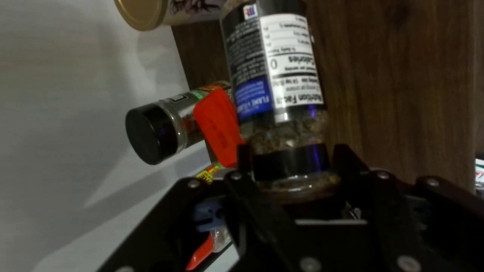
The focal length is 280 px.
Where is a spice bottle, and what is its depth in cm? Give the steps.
Pixel: (276, 87)
Opposite edges: (236, 106), (321, 90)
Size in the image = sqrt((321 - 236)^2 + (106 - 90)^2) = 86 px
Real size ≈ 4.6 cm
Distance from the camera = focal length * real size / size in the image = 280 * 4.6 / 86 = 15.0 cm
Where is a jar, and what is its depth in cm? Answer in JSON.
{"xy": [145, 13], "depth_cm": 20.9}
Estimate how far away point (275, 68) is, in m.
0.138
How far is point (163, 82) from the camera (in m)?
0.461
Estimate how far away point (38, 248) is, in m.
0.351
